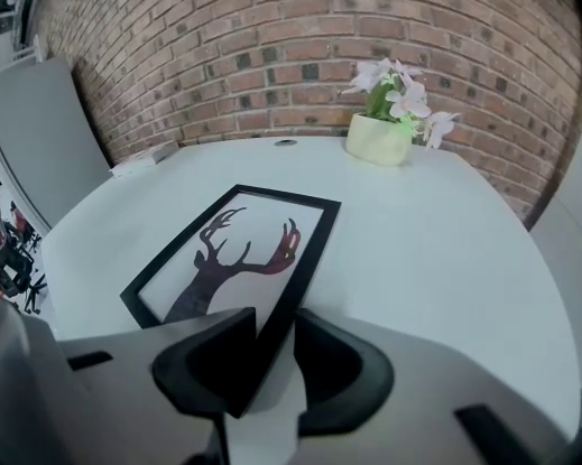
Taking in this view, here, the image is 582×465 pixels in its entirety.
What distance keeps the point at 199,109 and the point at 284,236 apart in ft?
1.951

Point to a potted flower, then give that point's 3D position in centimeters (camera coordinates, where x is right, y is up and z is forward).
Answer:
[384,136], at (16.0, 16.0, 24.4)

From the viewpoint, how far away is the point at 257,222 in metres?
0.171

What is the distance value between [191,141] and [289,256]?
0.666 metres

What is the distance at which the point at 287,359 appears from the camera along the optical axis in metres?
0.099

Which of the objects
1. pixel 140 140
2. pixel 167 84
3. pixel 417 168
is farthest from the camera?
pixel 140 140

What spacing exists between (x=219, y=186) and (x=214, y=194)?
0.085ft

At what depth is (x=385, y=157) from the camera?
0.874 feet

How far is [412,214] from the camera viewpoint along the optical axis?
0.190 m

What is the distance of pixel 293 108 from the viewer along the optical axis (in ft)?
1.337

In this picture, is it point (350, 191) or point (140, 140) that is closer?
point (350, 191)

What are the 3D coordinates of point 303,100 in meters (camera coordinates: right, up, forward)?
(0.040, 0.360, 0.387)

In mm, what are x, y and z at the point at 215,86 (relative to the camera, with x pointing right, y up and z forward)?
(-222, 450, 384)

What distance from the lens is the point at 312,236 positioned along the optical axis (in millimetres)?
157

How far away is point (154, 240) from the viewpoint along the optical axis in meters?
0.189

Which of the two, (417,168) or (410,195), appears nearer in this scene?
(410,195)

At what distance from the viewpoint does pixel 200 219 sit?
0.184 m
